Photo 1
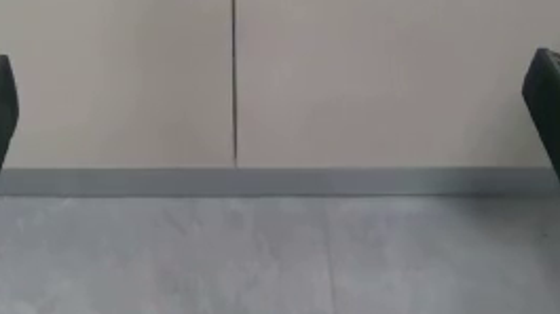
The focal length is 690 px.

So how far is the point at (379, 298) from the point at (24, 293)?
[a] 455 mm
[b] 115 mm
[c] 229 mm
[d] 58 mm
a
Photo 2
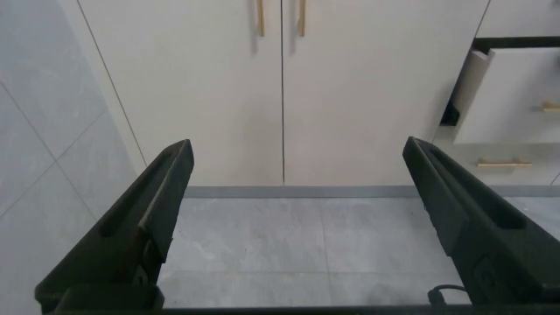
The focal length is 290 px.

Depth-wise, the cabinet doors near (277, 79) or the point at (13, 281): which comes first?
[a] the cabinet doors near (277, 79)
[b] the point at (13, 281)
b
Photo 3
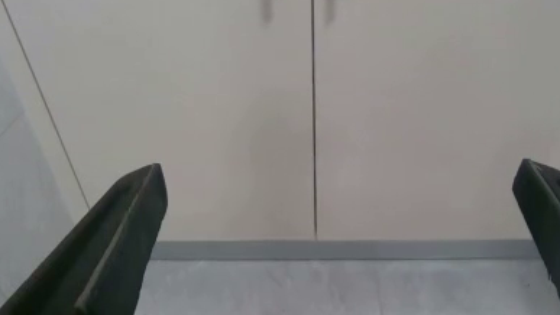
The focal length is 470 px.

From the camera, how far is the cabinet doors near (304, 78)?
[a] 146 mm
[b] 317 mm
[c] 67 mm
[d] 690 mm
d
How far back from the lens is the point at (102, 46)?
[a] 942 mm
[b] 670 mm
b
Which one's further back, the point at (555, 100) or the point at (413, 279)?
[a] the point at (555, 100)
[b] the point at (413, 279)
b
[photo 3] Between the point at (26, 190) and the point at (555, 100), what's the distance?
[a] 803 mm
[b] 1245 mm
a
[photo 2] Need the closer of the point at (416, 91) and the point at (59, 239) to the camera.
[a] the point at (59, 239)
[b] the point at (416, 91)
a
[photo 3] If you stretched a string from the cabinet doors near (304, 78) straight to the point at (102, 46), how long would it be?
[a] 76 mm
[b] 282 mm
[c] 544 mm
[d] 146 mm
b
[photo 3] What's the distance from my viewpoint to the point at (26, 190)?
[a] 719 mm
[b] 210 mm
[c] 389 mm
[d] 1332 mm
a
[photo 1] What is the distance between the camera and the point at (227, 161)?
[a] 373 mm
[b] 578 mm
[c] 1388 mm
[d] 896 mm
d
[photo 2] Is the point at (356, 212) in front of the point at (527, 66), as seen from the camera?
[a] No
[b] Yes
a
